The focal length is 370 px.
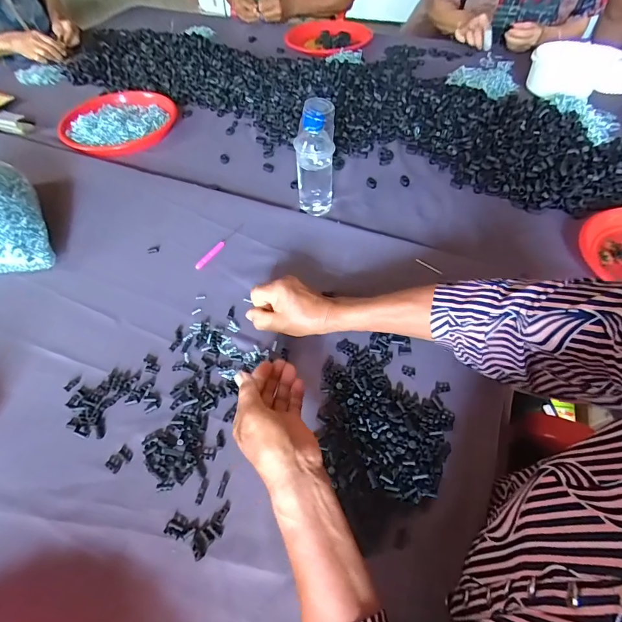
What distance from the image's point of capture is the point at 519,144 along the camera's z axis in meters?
0.720

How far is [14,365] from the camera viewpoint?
19.13 inches

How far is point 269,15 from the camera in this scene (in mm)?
1259

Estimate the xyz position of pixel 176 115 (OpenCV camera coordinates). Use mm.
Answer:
(-330, -479, 906)

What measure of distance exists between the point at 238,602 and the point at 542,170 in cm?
80.5

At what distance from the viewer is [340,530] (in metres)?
0.287

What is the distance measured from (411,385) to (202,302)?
31.2 centimetres

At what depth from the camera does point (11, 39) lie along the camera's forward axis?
3.413ft

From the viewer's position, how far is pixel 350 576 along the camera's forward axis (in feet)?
0.891

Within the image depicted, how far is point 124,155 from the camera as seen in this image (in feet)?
2.514

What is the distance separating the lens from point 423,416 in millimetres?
428

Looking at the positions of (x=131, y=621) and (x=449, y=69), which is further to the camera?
(x=449, y=69)

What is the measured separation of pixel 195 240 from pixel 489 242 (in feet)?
1.610

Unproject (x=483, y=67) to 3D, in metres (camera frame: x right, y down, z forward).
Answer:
(0.477, -0.676, 1.024)

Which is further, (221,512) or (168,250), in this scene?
(168,250)

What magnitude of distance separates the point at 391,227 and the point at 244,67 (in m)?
0.660

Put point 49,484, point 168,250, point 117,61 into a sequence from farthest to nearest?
1. point 117,61
2. point 168,250
3. point 49,484

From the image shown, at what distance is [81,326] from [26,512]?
0.234 m

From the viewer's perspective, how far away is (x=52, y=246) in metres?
0.591

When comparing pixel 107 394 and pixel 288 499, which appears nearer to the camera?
pixel 288 499

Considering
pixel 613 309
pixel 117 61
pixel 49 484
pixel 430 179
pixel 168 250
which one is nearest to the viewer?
pixel 613 309

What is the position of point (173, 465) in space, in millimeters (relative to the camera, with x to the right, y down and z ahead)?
(-150, 168, 402)

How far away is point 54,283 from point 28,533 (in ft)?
1.130
